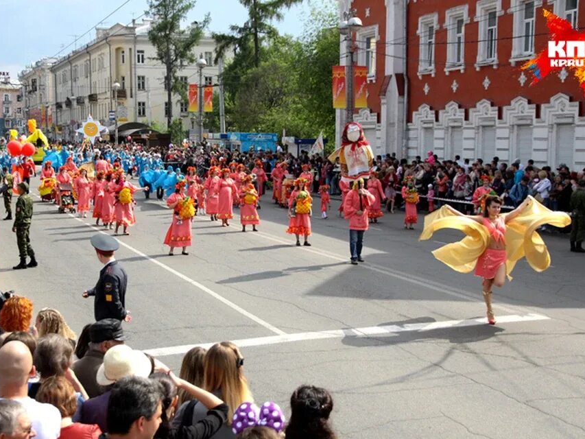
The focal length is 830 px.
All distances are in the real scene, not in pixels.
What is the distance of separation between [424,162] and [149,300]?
57.3 ft

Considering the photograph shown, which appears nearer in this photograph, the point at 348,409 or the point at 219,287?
the point at 348,409

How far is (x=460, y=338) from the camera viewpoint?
10395 mm

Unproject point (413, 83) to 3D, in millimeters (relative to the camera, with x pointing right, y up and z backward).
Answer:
(5048, 5662, -34604)

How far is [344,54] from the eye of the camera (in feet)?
126

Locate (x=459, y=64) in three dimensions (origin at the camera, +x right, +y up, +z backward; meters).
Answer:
(6.28, 5.83, -31.36)

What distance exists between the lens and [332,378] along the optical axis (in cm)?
870

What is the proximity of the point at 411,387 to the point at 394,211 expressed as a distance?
20.1m

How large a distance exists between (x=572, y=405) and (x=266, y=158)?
32.2m

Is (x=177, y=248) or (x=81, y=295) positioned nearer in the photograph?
(x=81, y=295)

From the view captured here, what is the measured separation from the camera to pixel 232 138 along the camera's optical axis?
48680mm

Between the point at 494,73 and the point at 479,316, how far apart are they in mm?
19355

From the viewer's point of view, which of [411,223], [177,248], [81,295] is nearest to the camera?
[81,295]

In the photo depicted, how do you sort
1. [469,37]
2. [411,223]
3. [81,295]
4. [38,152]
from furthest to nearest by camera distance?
1. [38,152]
2. [469,37]
3. [411,223]
4. [81,295]

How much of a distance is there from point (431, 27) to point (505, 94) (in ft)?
20.1

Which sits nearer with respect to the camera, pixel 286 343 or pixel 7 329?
pixel 7 329

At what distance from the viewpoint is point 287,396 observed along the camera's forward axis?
26.6 ft

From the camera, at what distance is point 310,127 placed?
177 ft

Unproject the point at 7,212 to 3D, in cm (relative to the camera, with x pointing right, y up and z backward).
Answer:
(-887, 20, -2592)

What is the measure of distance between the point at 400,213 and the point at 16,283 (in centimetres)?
1571

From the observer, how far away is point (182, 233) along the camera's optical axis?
18.2 metres

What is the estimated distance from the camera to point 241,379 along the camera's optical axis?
5.07 metres

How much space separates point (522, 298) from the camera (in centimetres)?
1310
